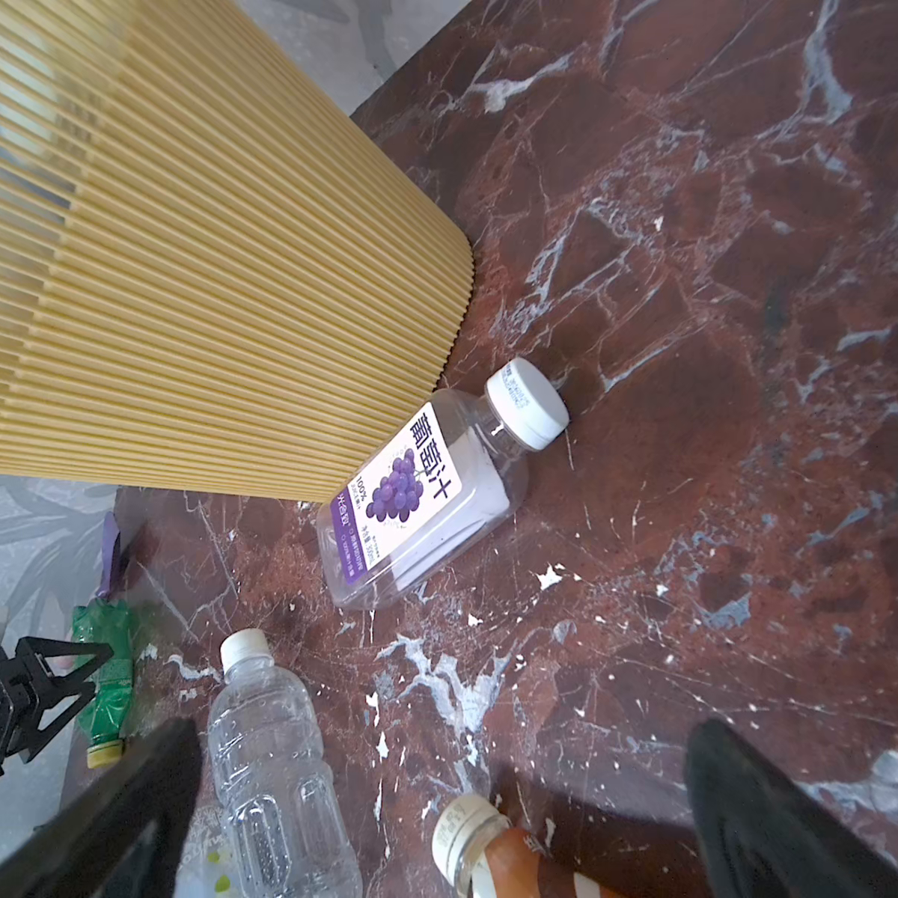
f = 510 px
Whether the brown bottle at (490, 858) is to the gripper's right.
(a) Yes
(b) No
a
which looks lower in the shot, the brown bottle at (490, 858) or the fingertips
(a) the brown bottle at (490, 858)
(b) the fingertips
a
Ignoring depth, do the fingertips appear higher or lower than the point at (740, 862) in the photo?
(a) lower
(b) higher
b
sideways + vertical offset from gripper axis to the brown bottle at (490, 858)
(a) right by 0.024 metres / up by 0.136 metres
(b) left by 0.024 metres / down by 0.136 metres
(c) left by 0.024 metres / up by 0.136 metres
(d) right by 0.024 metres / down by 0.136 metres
d
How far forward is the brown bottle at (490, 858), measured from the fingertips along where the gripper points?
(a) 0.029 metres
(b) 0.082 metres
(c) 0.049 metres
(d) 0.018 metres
c
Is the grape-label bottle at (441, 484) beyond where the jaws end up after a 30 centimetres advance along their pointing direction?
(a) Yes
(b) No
b
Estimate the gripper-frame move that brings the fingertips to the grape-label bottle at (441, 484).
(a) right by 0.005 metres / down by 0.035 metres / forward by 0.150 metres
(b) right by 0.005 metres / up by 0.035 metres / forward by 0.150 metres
a
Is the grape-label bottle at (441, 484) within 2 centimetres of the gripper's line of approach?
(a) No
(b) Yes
a
